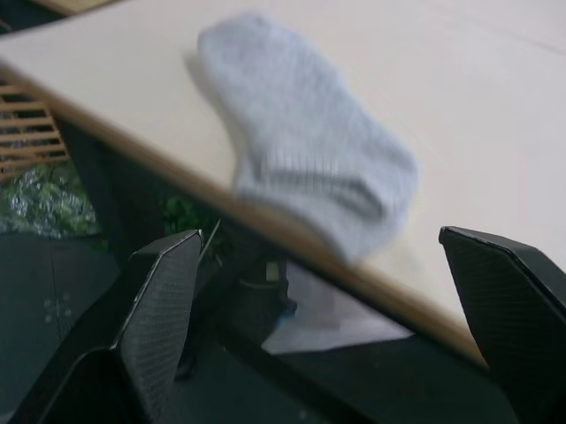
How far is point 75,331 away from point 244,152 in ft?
0.531

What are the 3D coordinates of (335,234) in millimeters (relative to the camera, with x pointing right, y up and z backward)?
(27, -11, -170)

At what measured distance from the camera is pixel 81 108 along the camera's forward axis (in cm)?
23.1

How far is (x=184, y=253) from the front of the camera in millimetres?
88

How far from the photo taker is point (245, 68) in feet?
0.779

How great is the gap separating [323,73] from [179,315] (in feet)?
0.682

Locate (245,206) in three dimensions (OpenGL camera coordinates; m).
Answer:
(-0.020, 0.003, -0.194)

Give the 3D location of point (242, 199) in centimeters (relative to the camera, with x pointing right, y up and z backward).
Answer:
(-2.1, 0.7, -19.0)

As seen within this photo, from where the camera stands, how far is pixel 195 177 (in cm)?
20.4

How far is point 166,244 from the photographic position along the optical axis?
8.2 centimetres

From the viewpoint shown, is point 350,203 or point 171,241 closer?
point 171,241

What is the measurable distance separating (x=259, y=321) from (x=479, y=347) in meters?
0.759

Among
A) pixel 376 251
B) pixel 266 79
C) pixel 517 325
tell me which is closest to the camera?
pixel 517 325

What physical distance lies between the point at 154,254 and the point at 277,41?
0.218 meters

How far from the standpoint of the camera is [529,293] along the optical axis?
6.5 centimetres

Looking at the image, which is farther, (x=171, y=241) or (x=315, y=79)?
(x=315, y=79)

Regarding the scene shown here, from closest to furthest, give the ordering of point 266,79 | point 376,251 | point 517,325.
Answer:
point 517,325 < point 376,251 < point 266,79

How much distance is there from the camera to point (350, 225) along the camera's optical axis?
0.565ft

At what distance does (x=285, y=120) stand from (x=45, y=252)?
932mm

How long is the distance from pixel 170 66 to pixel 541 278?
27.2 cm

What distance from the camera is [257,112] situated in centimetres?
21.7

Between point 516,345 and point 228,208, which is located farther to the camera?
point 228,208

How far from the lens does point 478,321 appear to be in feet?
0.269
